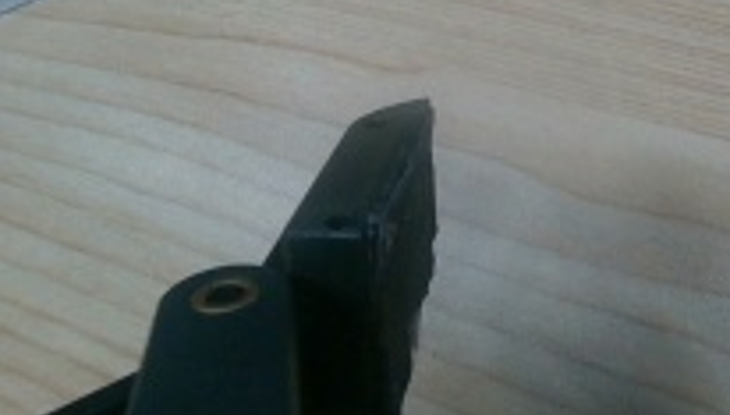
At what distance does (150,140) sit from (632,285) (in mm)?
96

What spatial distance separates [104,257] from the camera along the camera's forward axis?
14.8 cm

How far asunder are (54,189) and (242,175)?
1.39 inches

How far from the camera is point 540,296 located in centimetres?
12.8

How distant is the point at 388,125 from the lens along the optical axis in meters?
0.093

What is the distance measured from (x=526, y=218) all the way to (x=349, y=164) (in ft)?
0.193

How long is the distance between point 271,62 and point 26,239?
2.16 inches

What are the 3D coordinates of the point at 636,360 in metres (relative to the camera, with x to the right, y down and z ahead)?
(0.043, 0.024, 0.119)

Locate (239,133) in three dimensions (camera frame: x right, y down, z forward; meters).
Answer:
(-0.024, -0.015, 0.157)

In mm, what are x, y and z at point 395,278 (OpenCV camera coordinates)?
(3, 7, 80)

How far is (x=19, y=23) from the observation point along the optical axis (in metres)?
0.183

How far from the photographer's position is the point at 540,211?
135 mm

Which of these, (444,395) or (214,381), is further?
(444,395)

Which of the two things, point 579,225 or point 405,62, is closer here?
point 579,225

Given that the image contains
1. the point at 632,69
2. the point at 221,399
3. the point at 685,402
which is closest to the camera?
the point at 221,399

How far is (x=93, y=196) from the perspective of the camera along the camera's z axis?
0.510ft

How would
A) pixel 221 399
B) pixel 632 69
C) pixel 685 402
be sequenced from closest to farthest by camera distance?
pixel 221 399 < pixel 685 402 < pixel 632 69

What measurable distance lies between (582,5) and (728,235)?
6.0 cm

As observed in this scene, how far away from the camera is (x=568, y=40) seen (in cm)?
15.2

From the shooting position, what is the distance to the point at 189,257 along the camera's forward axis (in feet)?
0.474

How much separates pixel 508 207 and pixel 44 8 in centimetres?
11.6

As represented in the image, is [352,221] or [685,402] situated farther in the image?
[685,402]

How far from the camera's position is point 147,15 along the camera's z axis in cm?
17.7
